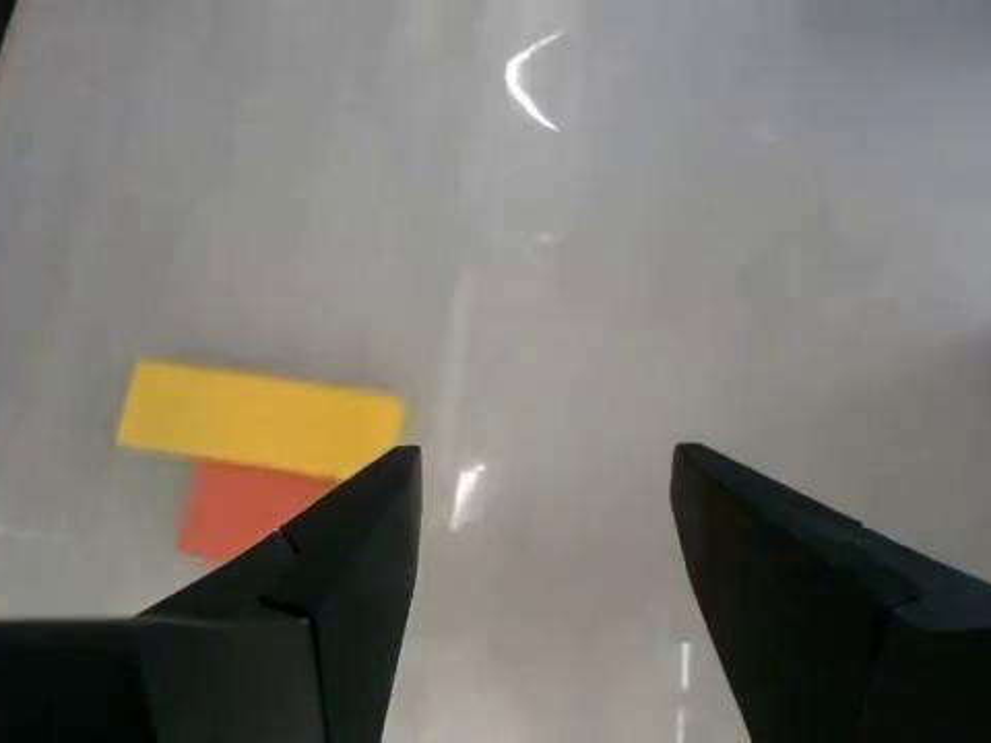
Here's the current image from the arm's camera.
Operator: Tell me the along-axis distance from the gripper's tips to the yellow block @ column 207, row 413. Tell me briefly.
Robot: Estimated 9.8 centimeters.
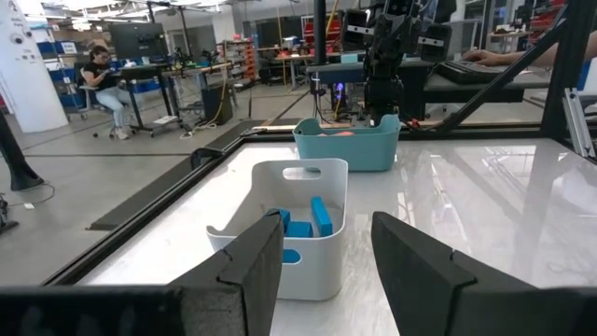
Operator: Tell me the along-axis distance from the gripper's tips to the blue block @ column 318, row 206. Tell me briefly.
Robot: Estimated 28.4 centimeters.
